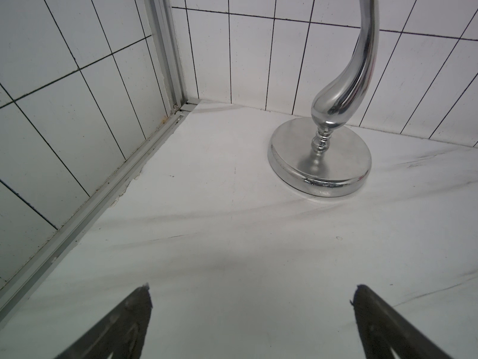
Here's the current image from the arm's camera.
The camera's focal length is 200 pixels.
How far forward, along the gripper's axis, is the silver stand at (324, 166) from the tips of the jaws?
178 mm

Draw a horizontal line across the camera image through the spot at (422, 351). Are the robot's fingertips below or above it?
above

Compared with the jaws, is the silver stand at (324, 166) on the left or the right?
right

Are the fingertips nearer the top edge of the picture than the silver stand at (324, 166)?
no

